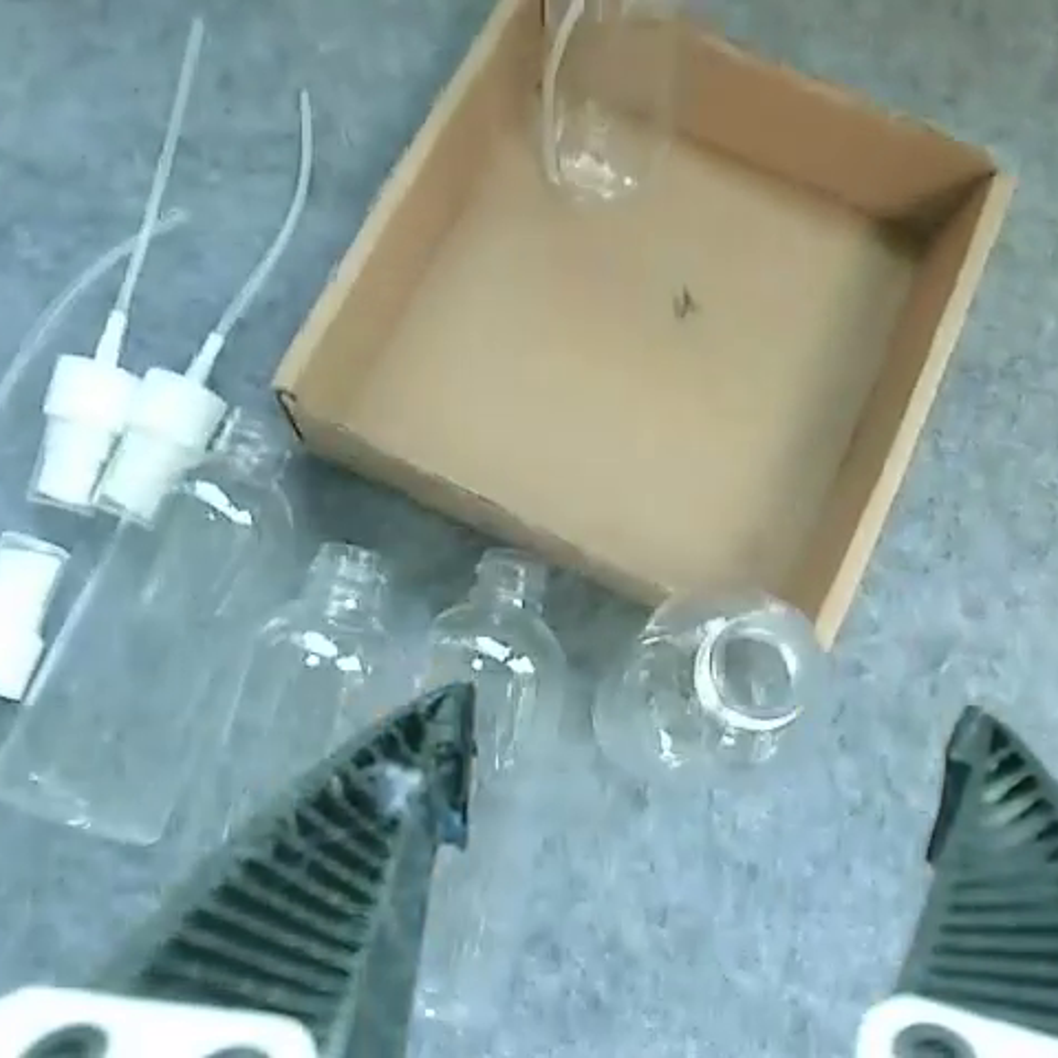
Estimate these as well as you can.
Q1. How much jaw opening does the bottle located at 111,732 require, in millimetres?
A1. roughly 44 millimetres

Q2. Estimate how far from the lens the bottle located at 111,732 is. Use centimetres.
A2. roughly 26.3 centimetres

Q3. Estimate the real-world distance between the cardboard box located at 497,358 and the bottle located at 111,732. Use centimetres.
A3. roughly 14.8 centimetres

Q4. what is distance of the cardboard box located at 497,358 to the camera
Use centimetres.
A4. roughly 29.6 centimetres

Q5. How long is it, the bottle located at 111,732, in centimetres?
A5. roughly 11.6 centimetres

